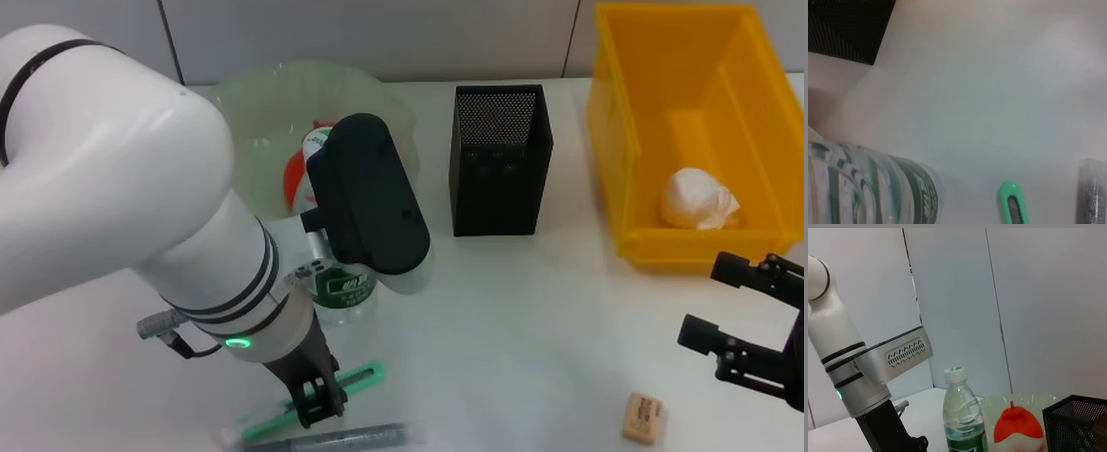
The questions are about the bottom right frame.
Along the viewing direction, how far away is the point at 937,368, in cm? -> Close to 100.2 cm.
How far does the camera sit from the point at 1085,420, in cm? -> The depth is 33.2 cm.
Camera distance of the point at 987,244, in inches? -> About 26.7 in from the camera.
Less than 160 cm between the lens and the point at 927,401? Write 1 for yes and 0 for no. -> 1
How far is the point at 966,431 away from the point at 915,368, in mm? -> Close to 632 mm.
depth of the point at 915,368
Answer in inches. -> 39.6 in, roughly.
